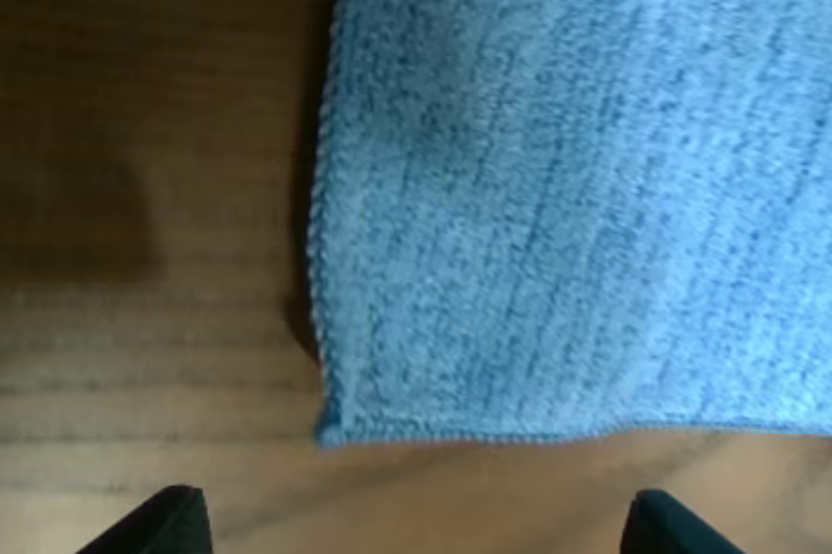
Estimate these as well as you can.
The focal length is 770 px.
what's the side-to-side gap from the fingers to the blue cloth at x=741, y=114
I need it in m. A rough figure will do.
Right by 0.07 m.
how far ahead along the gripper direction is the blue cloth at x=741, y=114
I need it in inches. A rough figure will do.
4 in.
